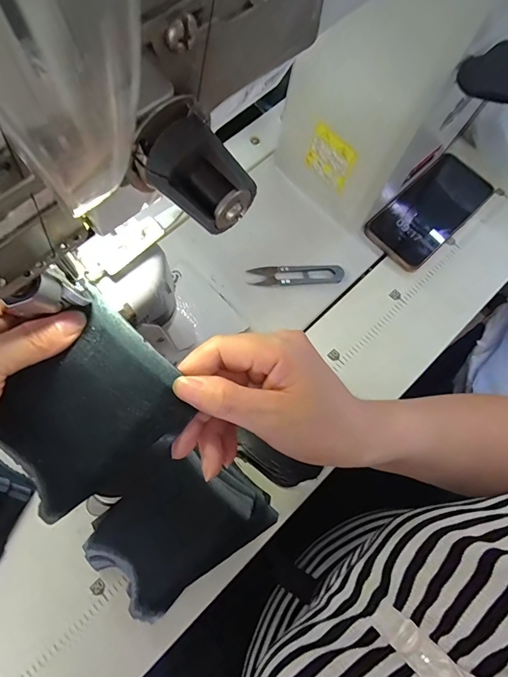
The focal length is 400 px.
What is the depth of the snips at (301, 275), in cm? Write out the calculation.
Edge pixels: (246, 273), (344, 272)
Real size ≈ 10.5 cm
Apparent size = √((344 - 246)² + (273 - 272)²) = 98 px
Distance from the camera = focal length · real size / apparent size = 400 · 10.5 / 98 = 42.9 cm
